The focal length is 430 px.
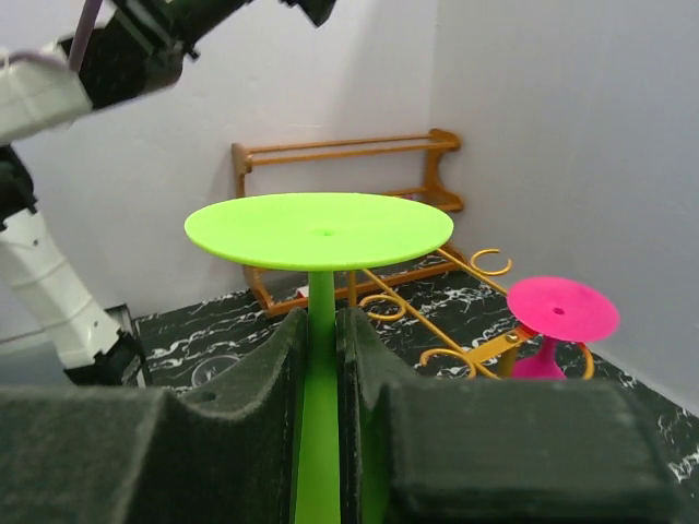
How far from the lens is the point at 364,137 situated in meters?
0.972

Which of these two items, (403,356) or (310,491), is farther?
(403,356)

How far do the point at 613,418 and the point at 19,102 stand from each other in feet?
1.586

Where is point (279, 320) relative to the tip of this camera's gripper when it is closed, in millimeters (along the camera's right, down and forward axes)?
(-132, 90, 695)

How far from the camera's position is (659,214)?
0.660 metres

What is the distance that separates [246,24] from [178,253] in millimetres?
456

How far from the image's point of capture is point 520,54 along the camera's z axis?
2.609 ft

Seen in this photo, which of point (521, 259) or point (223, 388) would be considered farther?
point (521, 259)

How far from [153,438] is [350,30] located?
0.949 meters

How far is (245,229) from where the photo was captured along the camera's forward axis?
0.387 ft

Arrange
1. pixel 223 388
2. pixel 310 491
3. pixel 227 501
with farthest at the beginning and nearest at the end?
pixel 310 491 > pixel 223 388 > pixel 227 501

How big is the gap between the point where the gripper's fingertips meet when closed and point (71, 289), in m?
0.488

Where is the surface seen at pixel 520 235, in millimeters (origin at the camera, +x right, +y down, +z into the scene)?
(354, -64, 892)

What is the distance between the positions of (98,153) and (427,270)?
688mm

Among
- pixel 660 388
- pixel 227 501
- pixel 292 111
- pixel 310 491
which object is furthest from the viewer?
pixel 292 111

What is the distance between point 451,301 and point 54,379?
74.4cm

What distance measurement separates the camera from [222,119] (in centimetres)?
80.9

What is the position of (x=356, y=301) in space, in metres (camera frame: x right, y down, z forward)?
(0.013, 0.074, 0.898)

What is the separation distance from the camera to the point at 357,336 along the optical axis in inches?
4.34

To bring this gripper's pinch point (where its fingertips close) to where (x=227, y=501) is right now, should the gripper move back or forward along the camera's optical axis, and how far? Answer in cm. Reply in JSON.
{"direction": "back", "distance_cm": 9.9}

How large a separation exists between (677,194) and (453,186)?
46.7 centimetres

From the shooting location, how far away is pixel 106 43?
330 mm

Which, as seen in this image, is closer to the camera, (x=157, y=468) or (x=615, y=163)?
(x=157, y=468)

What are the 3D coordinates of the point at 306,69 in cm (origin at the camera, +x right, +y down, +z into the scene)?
(-8.7, -38.8, 84.3)

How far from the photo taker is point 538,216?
0.845 m

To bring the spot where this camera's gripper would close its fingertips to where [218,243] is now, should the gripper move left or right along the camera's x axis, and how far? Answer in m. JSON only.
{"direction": "left", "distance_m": 0.024}

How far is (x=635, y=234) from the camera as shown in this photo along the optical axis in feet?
2.286
